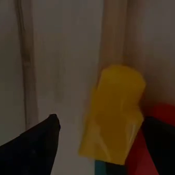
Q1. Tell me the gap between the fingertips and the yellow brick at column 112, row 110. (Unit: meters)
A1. 0.016 meters.

